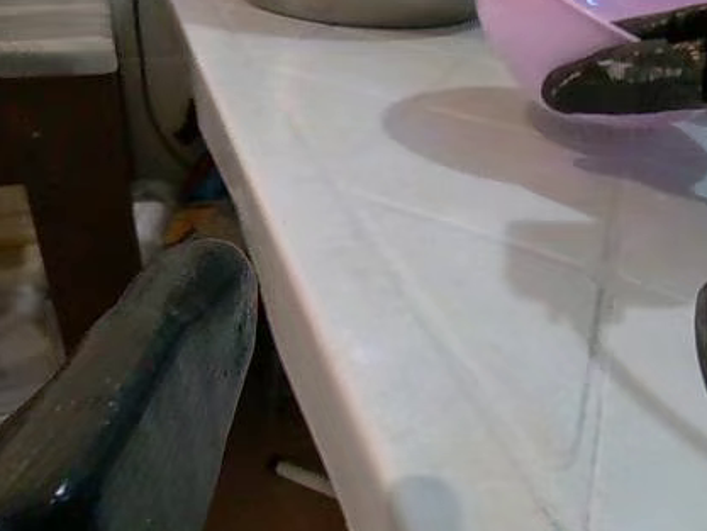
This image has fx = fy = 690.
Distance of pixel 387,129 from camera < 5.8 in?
No.

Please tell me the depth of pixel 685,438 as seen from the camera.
Roughly 6.3 in.

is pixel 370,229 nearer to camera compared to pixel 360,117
Yes.

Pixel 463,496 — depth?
Roughly 5.7 in.

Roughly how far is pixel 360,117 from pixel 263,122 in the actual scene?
Roughly 1.8 in.

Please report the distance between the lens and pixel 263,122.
Roughly 12.6 in.

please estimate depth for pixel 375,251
Roughly 8.9 in.

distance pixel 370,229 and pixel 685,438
Roughly 4.8 in.

